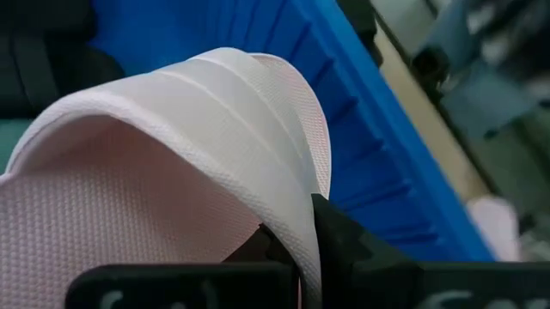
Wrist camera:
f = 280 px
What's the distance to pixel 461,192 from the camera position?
~44.1 centimetres
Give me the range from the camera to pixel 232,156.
~6.7 centimetres
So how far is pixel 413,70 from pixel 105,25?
~47.5 centimetres
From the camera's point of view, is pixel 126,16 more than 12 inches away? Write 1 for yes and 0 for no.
1
